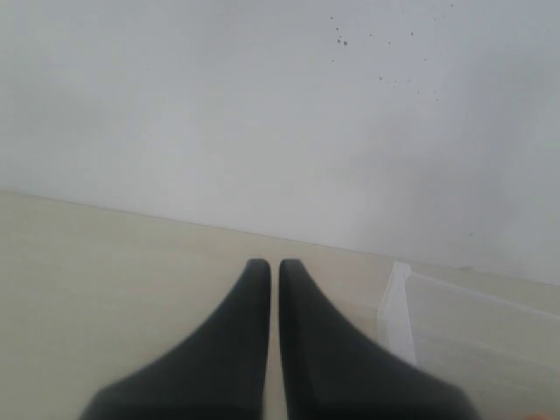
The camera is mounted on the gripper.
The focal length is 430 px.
Input: From where this photo was taken, how far away is the surface at 439,16 (meters)?
Output: approximately 0.453m
Input: 0.2m — is the surface at 127,333 closer than that to the camera?
Output: no
Input: At what distance from the camera does the surface at 153,214 appear (meters)?
Output: approximately 0.631m
Input: Which lies at the greater depth: the surface at 193,313 or the surface at 347,221?
Output: the surface at 347,221
Input: the depth at the surface at 315,100 (meters)?
Output: approximately 0.514m
Input: So how far is the surface at 153,214 from the surface at 193,313 (meters)?
Output: approximately 0.211m
